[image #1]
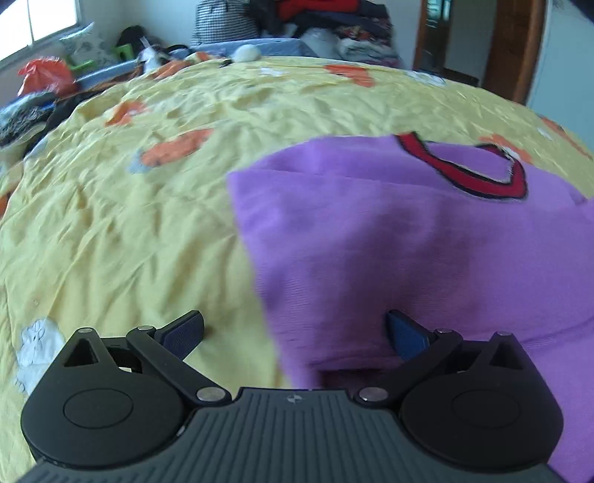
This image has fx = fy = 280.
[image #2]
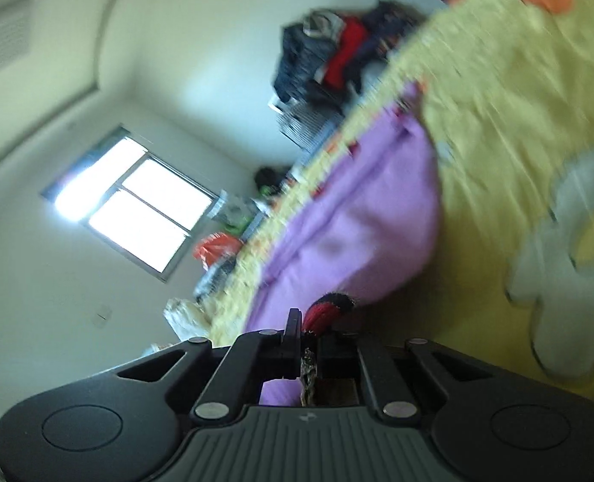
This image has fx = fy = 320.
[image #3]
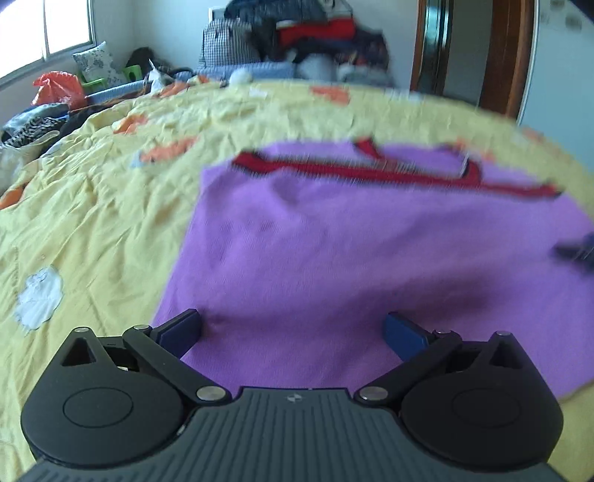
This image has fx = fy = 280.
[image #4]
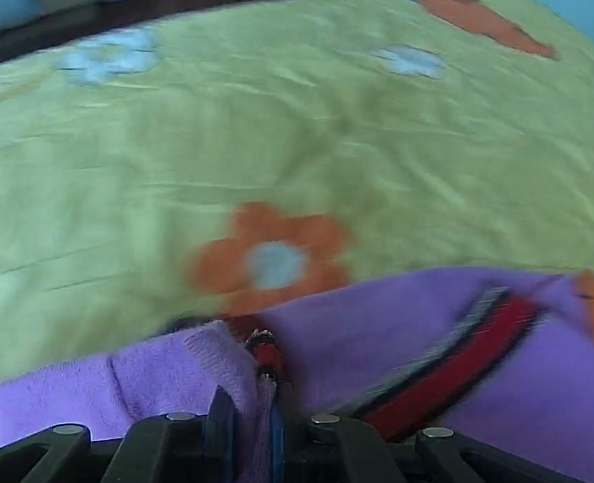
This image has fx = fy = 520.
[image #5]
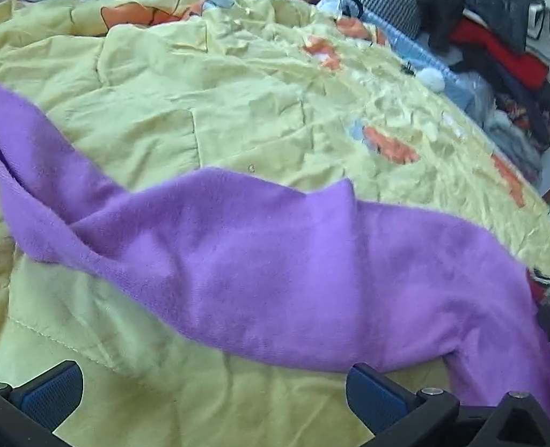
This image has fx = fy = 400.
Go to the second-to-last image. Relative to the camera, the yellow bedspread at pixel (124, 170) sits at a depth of 36cm.
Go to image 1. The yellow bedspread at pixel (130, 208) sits 20cm from the camera.
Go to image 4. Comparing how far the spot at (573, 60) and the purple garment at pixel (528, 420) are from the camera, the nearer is the purple garment at pixel (528, 420).
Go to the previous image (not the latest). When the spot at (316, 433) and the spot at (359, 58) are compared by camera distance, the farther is the spot at (359, 58).
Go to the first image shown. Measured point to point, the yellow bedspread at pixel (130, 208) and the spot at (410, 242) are 22cm apart.
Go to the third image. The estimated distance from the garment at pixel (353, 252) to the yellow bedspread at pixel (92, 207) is 26cm.
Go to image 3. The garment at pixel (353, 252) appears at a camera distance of 18cm.
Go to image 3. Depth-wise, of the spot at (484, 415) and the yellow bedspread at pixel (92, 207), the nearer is the spot at (484, 415).
